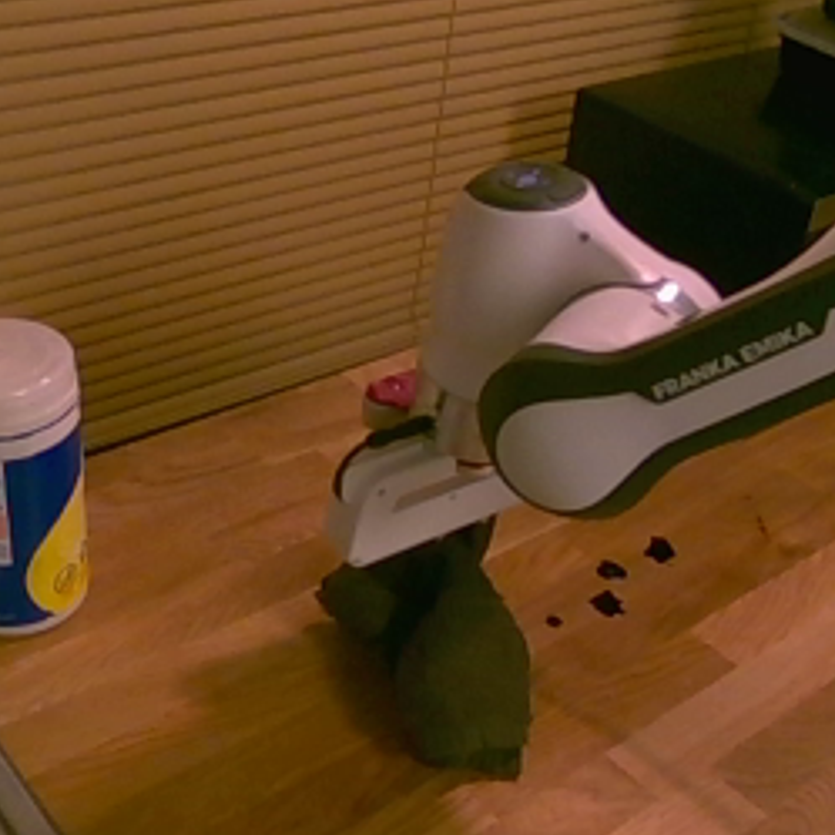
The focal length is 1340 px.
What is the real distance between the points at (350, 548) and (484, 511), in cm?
10.5
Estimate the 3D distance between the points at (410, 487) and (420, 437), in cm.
3.2
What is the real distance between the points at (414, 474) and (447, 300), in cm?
11.6
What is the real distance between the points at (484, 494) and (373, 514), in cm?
9.2
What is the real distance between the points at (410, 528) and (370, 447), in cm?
7.6
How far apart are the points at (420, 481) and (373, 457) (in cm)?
3.7
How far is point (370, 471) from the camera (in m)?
0.820
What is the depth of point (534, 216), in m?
0.728
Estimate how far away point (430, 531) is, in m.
0.874
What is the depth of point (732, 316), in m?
0.618
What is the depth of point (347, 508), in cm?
83.6
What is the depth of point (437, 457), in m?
0.834
